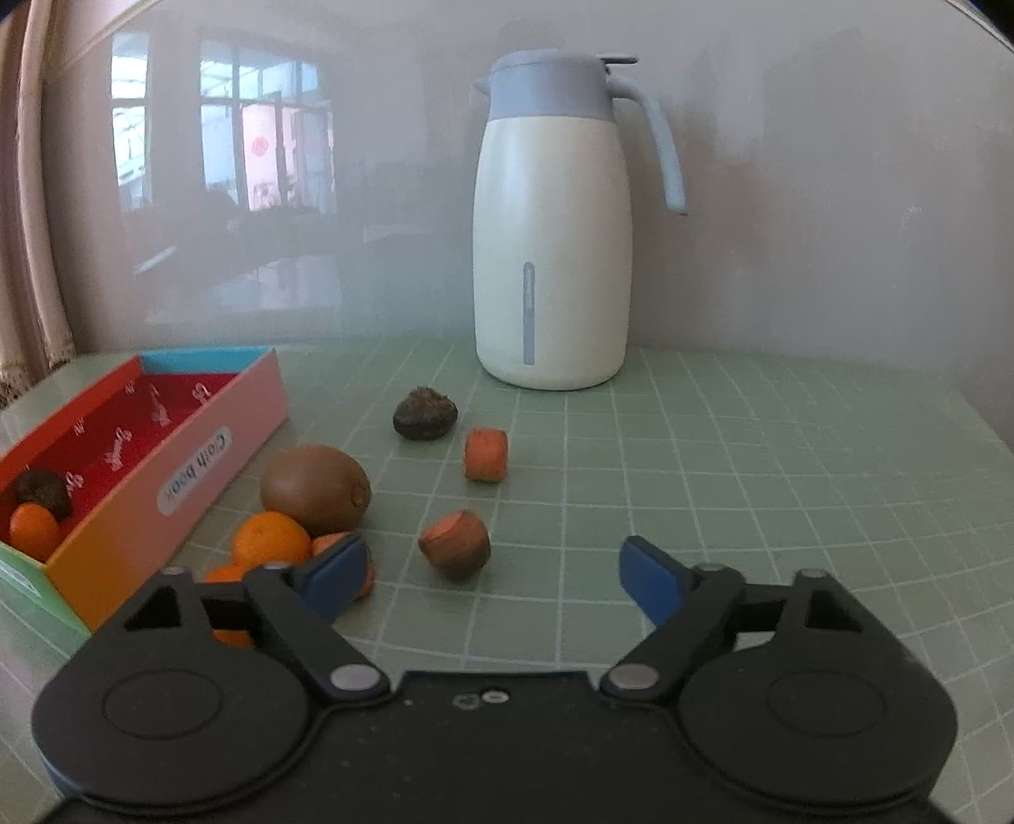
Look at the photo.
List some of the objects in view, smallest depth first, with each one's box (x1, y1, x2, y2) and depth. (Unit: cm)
1. brown chestnut: [418, 510, 491, 583], 19.8 cm
2. brown kiwi: [260, 444, 371, 538], 21.4 cm
3. orange carrot piece: [464, 428, 508, 483], 25.9 cm
4. colorful cardboard box: [0, 347, 288, 630], 30.5 cm
5. dark brown water chestnut: [392, 387, 458, 441], 30.7 cm
6. white thermos jug: [473, 49, 685, 390], 31.5 cm

